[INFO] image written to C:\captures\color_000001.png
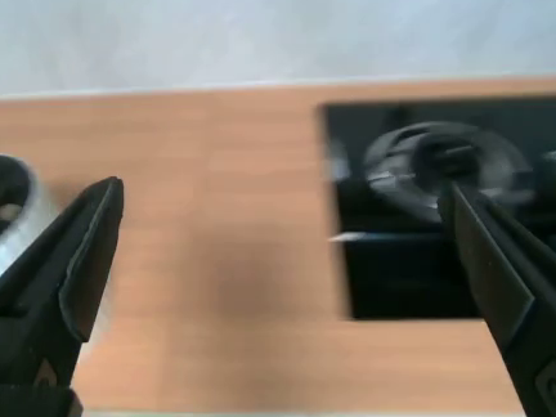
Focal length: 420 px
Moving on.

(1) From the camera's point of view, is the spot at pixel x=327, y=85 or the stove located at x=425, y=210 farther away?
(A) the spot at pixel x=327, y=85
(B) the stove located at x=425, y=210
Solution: A
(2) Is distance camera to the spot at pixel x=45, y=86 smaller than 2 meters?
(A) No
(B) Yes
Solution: B
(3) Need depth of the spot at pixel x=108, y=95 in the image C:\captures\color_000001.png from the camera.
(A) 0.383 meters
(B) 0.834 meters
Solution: B
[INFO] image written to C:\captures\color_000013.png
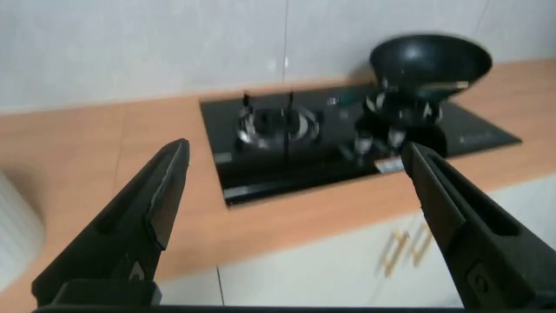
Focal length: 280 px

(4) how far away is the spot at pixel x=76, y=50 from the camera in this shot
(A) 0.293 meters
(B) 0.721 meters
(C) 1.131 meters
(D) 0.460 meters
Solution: B
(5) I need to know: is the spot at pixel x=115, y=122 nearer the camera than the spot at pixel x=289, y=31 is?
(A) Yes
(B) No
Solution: A
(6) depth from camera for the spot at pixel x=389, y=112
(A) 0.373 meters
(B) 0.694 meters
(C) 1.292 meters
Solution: B
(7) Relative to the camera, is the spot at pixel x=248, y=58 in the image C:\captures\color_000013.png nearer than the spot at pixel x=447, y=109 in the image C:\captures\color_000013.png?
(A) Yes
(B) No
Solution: B
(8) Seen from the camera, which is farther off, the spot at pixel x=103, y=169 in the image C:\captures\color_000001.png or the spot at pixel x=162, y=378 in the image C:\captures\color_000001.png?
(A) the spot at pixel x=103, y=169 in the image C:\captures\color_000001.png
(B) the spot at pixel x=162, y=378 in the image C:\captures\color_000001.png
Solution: A
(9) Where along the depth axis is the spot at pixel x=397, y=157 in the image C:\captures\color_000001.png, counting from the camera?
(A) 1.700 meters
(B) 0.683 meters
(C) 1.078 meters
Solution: B
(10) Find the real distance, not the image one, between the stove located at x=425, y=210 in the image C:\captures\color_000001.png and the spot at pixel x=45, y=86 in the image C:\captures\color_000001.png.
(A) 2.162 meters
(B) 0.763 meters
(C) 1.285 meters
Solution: B
